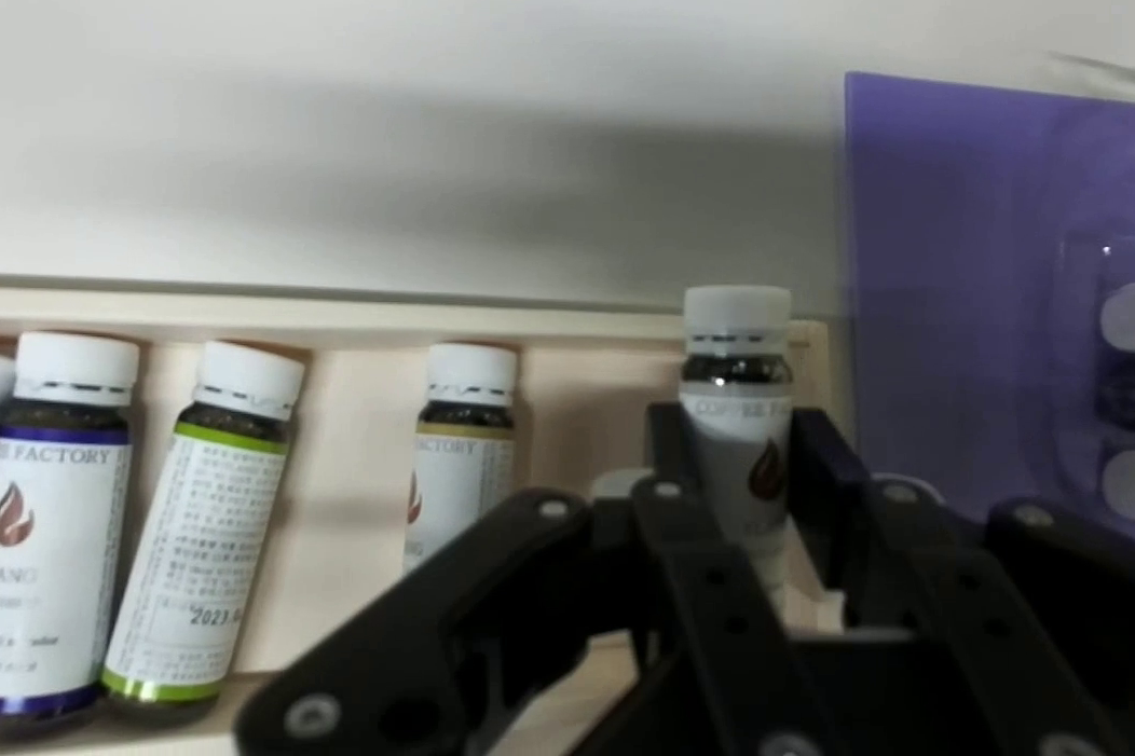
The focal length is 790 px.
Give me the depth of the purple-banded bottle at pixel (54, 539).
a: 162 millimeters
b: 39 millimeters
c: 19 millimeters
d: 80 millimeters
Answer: a
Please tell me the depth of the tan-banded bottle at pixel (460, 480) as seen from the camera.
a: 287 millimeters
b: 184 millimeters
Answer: b
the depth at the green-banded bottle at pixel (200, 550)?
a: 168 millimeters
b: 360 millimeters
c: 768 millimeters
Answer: a
